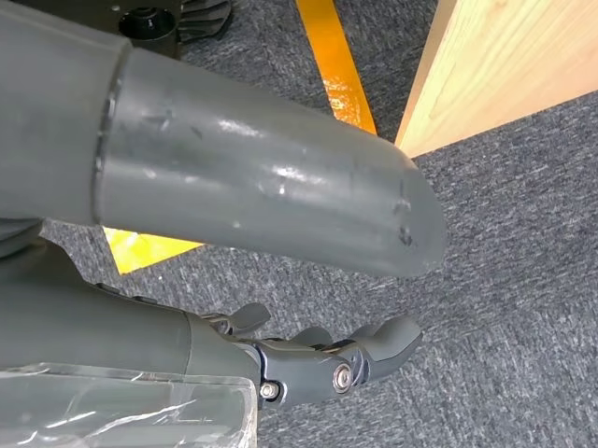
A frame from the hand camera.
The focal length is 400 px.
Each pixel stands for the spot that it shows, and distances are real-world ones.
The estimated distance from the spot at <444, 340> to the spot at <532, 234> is 9.0 in.
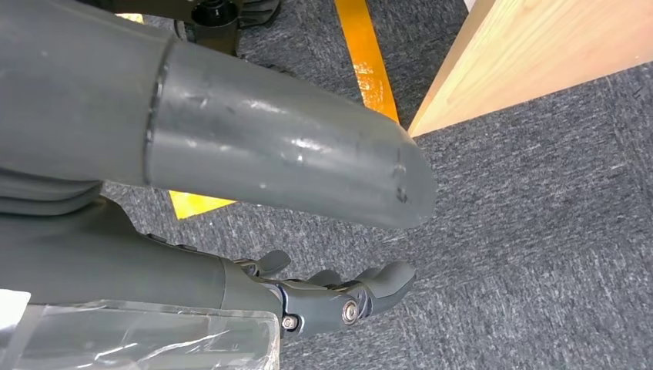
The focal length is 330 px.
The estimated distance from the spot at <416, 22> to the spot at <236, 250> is 24.0 in.
